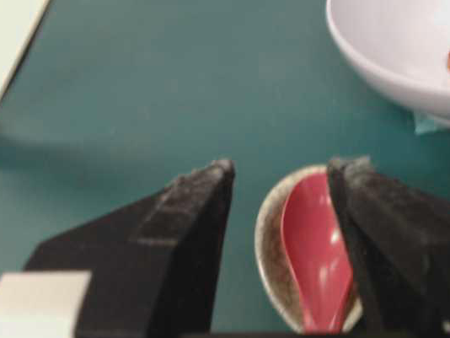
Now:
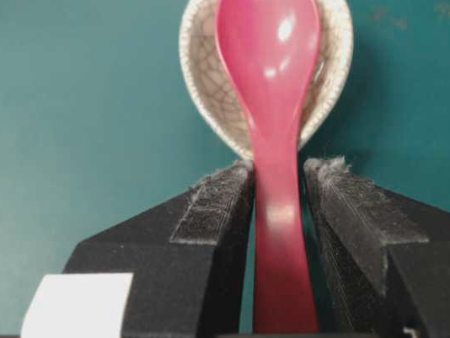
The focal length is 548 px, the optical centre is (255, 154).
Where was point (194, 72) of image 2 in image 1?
[266, 261]
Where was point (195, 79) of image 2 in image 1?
[267, 267]
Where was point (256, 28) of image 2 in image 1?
[314, 227]
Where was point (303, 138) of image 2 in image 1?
[349, 323]
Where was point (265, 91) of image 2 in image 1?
[320, 283]
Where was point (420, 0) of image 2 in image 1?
out of view
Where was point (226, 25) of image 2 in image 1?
[290, 225]
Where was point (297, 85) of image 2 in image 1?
[344, 279]
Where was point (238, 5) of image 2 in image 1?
[300, 208]
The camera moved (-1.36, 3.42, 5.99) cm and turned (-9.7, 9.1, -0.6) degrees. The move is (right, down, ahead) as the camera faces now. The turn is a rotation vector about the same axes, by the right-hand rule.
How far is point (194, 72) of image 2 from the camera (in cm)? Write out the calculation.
Same point in image 1: (266, 261)
Lens distortion: small
With the camera's turn undone = (266, 261) rotated by (9.7, -9.1, 0.6) degrees = (178, 167)
Parallax in y = 167 − 72 = 95 px
Pixels from centre = 167 − 154 = 13 px
Depth = (focal length × move down − pixels from centre × move ahead) / parallax = (548 × 3.42 − 13 × 5.99) / 95 = (1874.16 − 77.87) / 95 = 1796.29 / 95 = 18.9 cm
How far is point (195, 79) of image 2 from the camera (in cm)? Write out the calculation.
Same point in image 1: (267, 267)
Lens distortion: small
With the camera's turn undone = (267, 267) rotated by (9.7, -9.1, 0.6) degrees = (179, 173)
Parallax in y = 173 − 79 = 94 px
Pixels from centre = 173 − 154 = 19 px
Depth = (focal length × move down − pixels from centre × move ahead) / parallax = (548 × 3.42 − 19 × 5.99) / 94 = (1874.16 − 113.81) / 94 = 1760.35 / 94 = 18.7 cm
